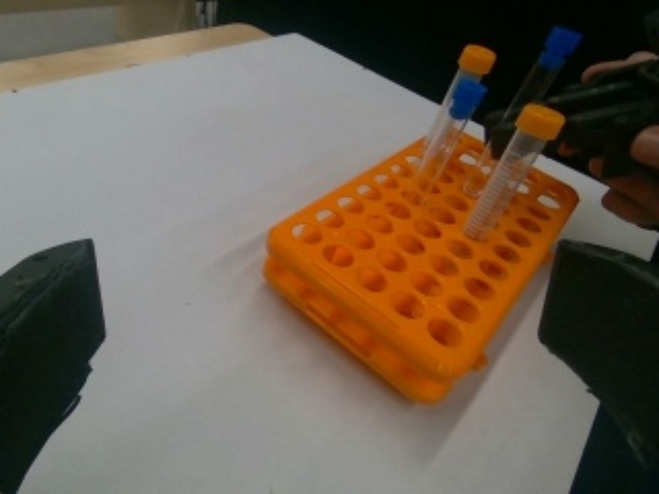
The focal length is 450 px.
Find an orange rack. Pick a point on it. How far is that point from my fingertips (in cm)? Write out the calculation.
Where the fingertips would meet: at (314, 272), depth: about 11.2 cm
Orange rack: at (408, 289), depth: about 23.6 cm
Forward = object depth - fingertip depth = 23.6 - 11.2 = 12.4 cm
Right of the fingertips: about 6.2 cm
Down from the fingertips: about 1.6 cm
Straight-line distance = sqrt(forward^2 + right^2 + down^2) = sqrt(12.4^2 + 6.2^2 + 1.6^2) = 14.0 cm
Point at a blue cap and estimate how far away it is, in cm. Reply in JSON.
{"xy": [468, 91], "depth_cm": 25.2}
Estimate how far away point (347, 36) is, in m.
1.289
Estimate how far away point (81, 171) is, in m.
0.335
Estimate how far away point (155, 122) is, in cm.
40.3
